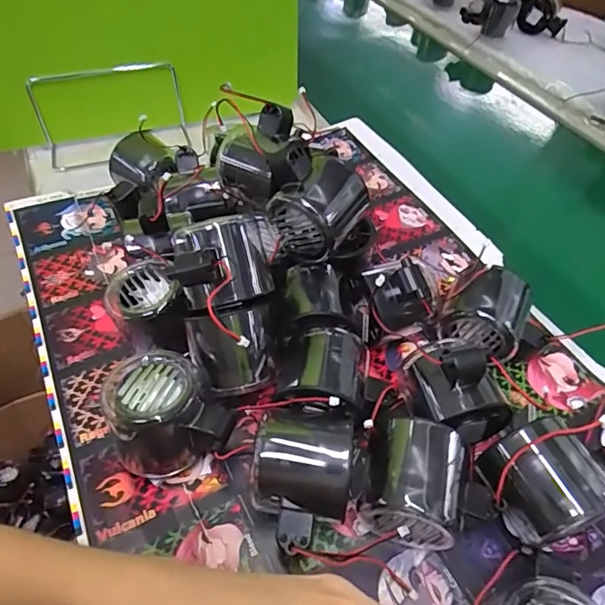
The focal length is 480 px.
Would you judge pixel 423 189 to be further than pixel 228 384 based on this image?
Yes

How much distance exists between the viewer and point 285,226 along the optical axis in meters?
0.329

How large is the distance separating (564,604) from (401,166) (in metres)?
0.405

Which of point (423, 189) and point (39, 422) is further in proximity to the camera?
point (39, 422)

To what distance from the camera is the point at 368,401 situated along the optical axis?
30.5 centimetres

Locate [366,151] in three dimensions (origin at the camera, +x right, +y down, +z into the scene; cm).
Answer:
(7.1, -16.8, 53.1)

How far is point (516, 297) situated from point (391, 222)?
5.79 inches

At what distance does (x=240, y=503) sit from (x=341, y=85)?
2.736 feet

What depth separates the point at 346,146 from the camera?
0.536 meters

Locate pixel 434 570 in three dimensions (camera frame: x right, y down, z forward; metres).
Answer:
(0.074, 0.151, 0.270)

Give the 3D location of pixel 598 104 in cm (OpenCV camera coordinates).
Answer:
(38.9, -26.0, 62.7)

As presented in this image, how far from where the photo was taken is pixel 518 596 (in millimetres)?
219

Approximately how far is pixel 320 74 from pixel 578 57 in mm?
445

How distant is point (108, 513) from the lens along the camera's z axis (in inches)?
11.08

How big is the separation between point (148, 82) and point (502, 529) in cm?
54.6

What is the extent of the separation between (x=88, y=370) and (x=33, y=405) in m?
0.549

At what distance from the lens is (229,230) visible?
12.09 inches

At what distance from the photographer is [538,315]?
362 millimetres

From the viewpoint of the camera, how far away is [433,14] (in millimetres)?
840

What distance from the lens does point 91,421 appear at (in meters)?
0.320

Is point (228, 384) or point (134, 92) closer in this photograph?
point (228, 384)

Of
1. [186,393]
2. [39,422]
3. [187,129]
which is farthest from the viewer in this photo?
[39,422]

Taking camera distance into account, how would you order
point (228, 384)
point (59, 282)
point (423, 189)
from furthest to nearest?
point (423, 189)
point (59, 282)
point (228, 384)
